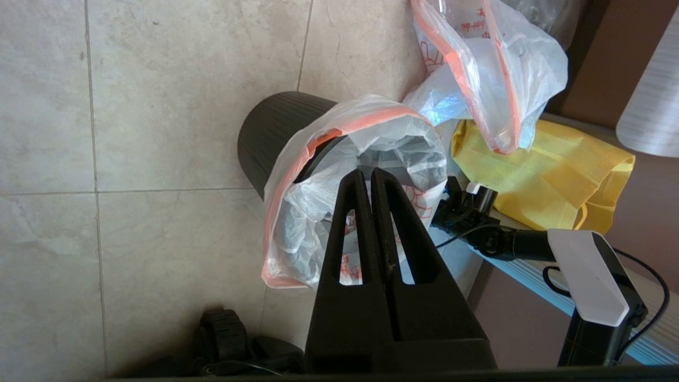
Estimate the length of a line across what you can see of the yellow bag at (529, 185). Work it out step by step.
Physical size ≈ 23.6 cm
Edge pixels: (517, 220), (553, 123)
Size in pixels = √((553 - 517)² + (220 - 123)²) = 103 px
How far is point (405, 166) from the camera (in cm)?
49.4
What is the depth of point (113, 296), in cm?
59.7
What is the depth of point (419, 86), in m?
0.696
